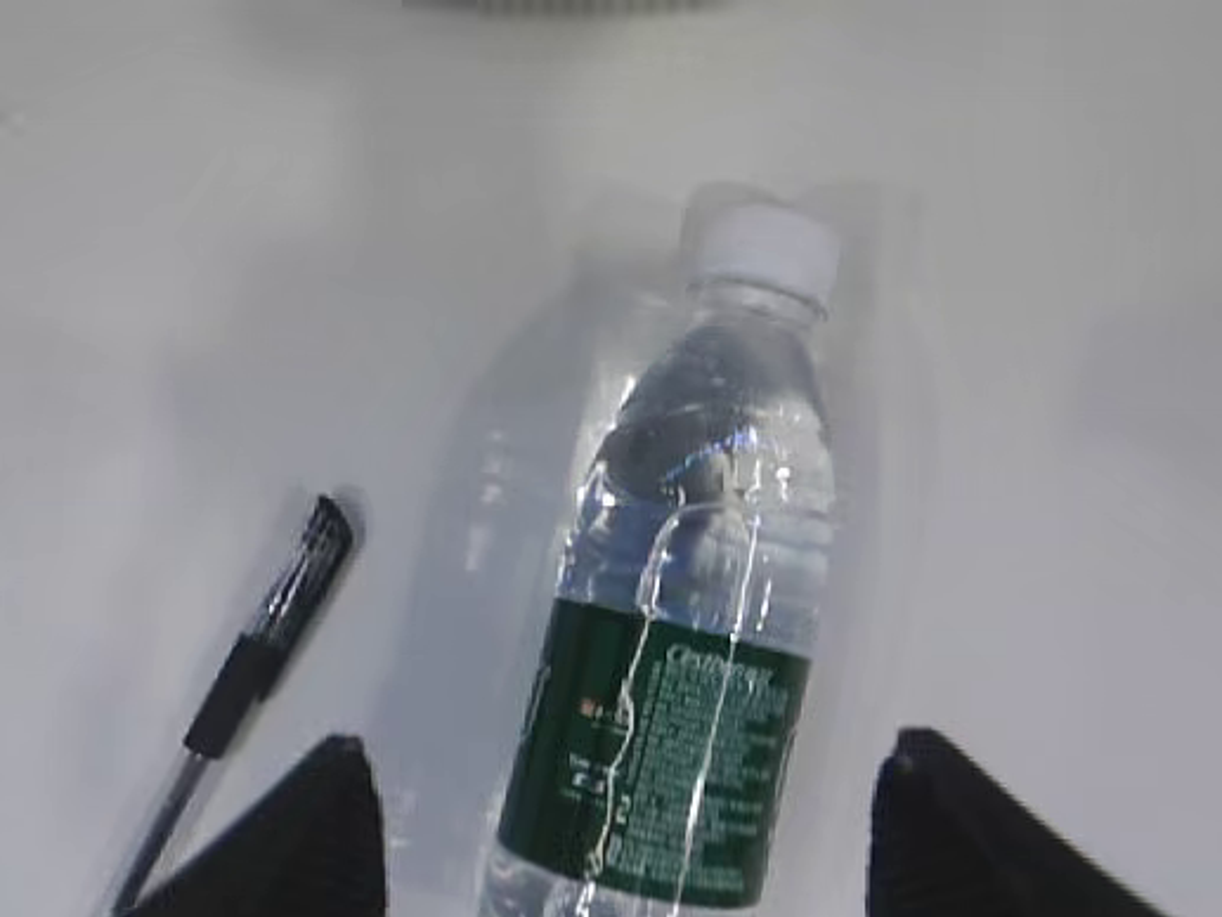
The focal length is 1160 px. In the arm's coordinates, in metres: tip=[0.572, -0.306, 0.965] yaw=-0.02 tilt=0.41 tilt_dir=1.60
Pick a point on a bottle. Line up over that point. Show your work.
Bottle: at (689, 686)
Where the gripper would land: (622, 635)
Gap right in the image ≈ 0.014 m
Gap up in the image ≈ -0.010 m
Image right, in the arm's axes = (cos(yaw), sin(yaw)) = (cos(-0.02), sin(-0.02)) = (1.000, -0.020)
Image up, in the arm's axes = (-sin(yaw), cos(yaw)) = (0.020, 1.000)
Move = gap right × image right + gap up × image up = 0.014 × (1.000, -0.020) + (-0.010) × (0.020, 1.000) = (0.014, -0.010) m
Goal = tip + move = (0.572, -0.306) + (0.014, -0.010) = (0.586, -0.316) m
Distance to move = √(0.014² + (-0.010)²) = 0.017 m
Lined up before moving (within 0.02 m)? 0.017 < 0.02, so yes
